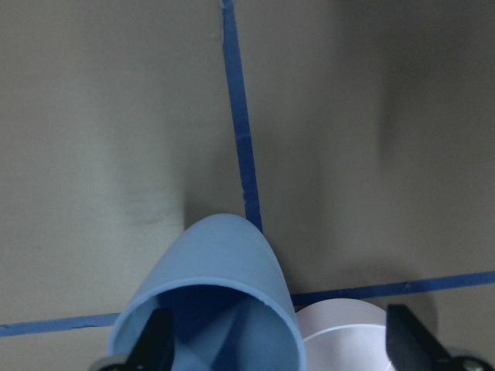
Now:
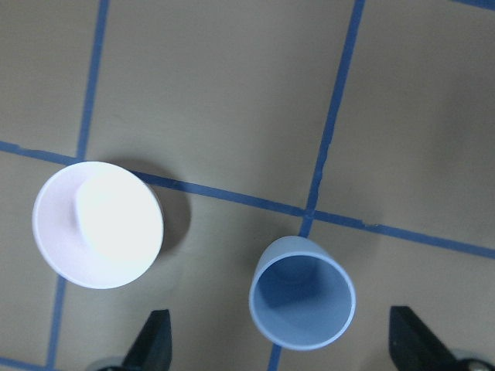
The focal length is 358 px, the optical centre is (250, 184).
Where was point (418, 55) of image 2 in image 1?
out of view
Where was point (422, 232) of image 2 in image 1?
out of view
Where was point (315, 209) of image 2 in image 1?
out of view
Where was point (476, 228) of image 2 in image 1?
out of view
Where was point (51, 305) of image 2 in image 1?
out of view
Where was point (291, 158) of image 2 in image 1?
out of view
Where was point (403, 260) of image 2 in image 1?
out of view
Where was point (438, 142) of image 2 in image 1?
out of view
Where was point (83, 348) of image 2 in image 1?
out of view
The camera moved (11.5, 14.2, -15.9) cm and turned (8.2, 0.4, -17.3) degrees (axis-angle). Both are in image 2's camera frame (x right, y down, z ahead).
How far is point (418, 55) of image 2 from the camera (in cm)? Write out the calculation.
Same point in image 1: out of view, so can't triangulate
Depth ≈ 37.0 cm
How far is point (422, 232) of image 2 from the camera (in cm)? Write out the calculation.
Same point in image 1: out of view, so can't triangulate
Depth ≈ 39.2 cm
